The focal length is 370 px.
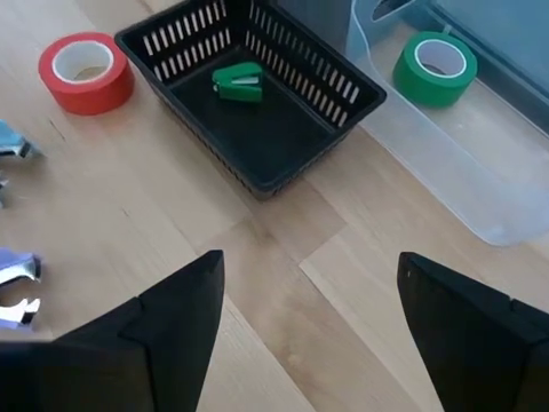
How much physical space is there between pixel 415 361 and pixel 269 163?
0.538ft

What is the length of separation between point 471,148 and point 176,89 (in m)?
0.243

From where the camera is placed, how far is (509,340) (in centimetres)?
6.2

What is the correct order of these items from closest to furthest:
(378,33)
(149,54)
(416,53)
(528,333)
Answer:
1. (528,333)
2. (149,54)
3. (416,53)
4. (378,33)

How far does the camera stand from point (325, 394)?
214 millimetres

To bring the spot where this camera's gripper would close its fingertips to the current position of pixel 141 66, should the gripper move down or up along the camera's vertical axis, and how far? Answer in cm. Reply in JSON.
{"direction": "up", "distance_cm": 10.8}

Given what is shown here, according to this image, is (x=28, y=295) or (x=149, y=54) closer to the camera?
(x=28, y=295)

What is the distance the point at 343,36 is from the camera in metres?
0.278

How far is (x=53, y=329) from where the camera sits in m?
0.220

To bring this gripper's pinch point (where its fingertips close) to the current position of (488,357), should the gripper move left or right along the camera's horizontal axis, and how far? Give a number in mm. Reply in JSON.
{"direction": "right", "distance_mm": 27}

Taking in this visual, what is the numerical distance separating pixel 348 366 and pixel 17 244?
22.3 centimetres

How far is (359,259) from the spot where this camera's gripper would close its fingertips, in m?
0.150

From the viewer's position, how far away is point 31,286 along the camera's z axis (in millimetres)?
230

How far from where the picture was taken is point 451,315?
7.8 centimetres

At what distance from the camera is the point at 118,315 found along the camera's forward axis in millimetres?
66

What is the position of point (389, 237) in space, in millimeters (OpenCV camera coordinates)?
(81, 22, 259)

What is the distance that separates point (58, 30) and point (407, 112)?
0.987 feet

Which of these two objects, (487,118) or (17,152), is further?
(487,118)

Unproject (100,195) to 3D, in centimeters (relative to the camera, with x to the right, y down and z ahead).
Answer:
(-12.1, -0.8, 25.9)

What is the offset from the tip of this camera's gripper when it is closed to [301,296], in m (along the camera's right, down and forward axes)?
(0.005, 0.040, 0.129)

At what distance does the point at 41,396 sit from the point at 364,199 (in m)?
0.252

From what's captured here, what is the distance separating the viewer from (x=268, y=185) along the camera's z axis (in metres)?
0.212

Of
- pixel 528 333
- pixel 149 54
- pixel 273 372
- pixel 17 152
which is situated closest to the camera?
pixel 528 333

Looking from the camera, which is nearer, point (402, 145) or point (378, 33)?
point (402, 145)

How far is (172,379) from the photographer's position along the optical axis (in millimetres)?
68

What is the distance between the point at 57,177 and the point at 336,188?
19.9 centimetres

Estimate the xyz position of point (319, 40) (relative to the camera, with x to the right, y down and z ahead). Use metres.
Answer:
(0.032, -0.117, 0.261)
